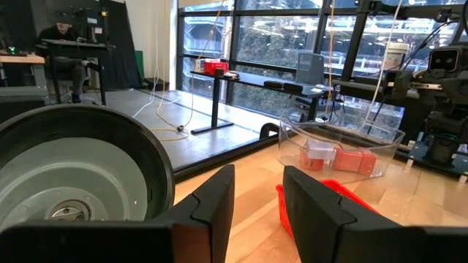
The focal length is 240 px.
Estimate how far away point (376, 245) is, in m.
0.045
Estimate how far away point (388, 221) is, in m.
0.059
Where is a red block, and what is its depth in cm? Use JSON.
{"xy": [346, 161], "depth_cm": 53.4}
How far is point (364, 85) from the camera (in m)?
1.113
